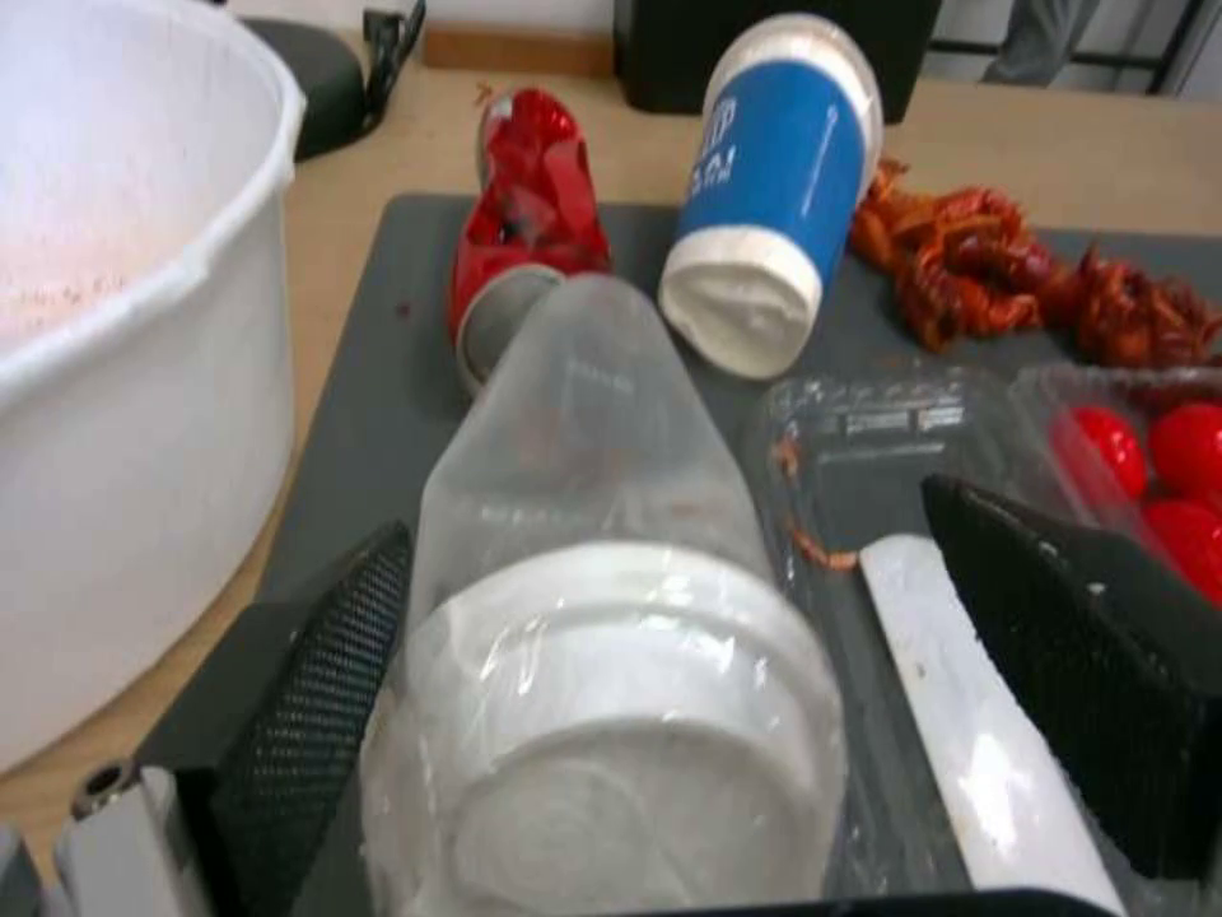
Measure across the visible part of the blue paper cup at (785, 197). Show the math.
Physical size ~ 7.4 cm
Opposite edges: (691, 175), (855, 214)
Size in pixels = sqrt((855 - 691)**2 + (214 - 175)**2) = 169 px
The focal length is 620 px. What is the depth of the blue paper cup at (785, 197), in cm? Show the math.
Depth = focal length * physical size / size in pixels = 620 * 7.4 / 169 = 27.1 cm
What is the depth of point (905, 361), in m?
0.297
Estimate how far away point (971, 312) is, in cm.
30.7
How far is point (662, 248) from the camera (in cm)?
33.8
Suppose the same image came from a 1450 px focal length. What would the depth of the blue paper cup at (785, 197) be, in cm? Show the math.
Depth = focal length * physical size / size in pixels = 1450 * 7.4 / 169 = 63.5 cm
